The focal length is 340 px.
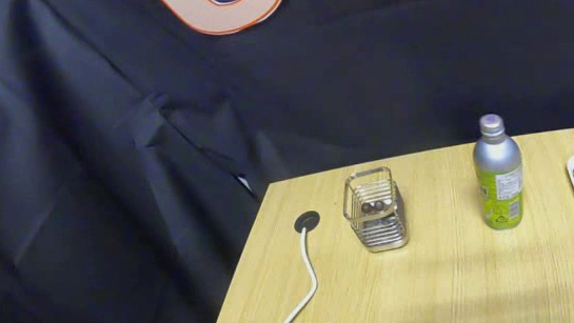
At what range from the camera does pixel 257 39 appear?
2.345ft

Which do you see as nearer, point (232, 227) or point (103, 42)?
point (103, 42)

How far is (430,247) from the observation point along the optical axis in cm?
47.0

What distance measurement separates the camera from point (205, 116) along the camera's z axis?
0.98 metres

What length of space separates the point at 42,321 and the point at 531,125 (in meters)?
1.15

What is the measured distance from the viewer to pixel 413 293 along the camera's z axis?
42.1 cm

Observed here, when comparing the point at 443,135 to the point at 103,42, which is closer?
the point at 443,135

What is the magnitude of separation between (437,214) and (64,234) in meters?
0.80

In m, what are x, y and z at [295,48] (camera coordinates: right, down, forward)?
(0.013, -0.278, 0.703)

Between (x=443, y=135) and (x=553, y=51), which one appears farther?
(x=443, y=135)

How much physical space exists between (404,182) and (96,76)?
0.86m

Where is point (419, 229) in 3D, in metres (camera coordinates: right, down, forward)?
(0.210, 0.119, 0.508)

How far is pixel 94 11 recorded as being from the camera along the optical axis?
0.73 metres

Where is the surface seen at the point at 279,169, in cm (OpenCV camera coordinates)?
(-2.3, 2.9, 107.9)

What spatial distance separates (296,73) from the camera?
755 millimetres

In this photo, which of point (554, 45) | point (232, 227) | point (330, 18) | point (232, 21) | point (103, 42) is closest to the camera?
point (554, 45)

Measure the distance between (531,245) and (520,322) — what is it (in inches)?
5.12

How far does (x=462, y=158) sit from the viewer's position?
1.939 feet

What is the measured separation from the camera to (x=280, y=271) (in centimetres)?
59.4

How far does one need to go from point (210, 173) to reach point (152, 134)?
0.23 metres

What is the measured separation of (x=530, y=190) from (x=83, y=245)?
3.105 feet

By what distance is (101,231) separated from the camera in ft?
2.58

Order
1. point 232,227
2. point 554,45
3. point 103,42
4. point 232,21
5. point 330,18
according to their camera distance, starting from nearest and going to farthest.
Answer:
point 554,45
point 330,18
point 232,21
point 103,42
point 232,227
